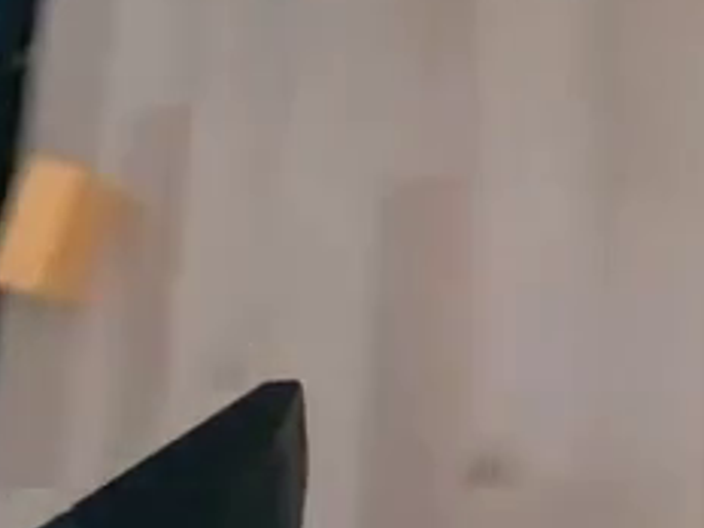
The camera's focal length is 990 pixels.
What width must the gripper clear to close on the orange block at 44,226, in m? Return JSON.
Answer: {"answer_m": 0.048}
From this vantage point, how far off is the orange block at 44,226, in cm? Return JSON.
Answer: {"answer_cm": 44.4}
